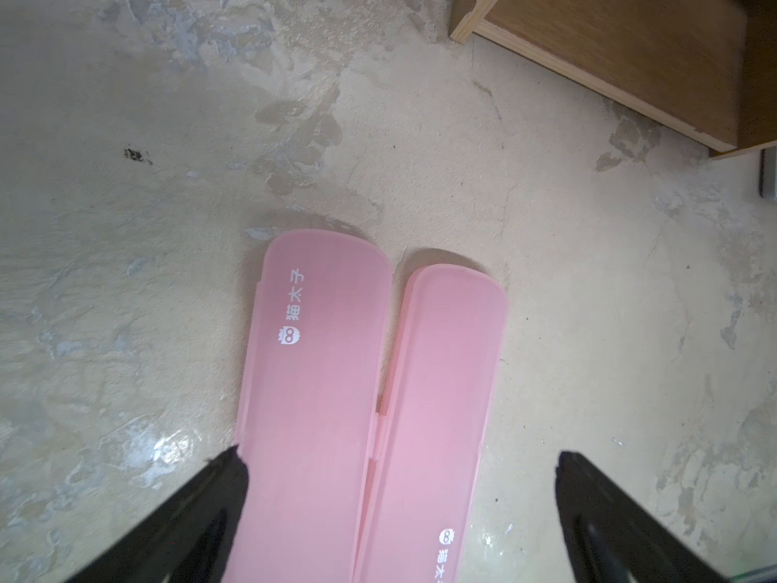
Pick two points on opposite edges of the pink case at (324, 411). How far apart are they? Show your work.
Actual span ≈ 7.4 cm
Edges: (239, 401), (374, 418)
Span in pixels = √((374 − 239)² + (418 − 401)²) = 136 px
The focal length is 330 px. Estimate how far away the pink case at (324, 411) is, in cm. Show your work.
Distance = focal length × actual span / span in pixels = 330 × 7.4 / 136 = 18.0 cm
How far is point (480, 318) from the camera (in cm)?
21.9
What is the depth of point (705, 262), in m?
0.338
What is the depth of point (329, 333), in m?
0.183
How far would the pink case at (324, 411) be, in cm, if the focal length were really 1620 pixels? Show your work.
Distance = focal length × actual span / span in pixels = 1620 × 7.4 / 136 = 88.1 cm
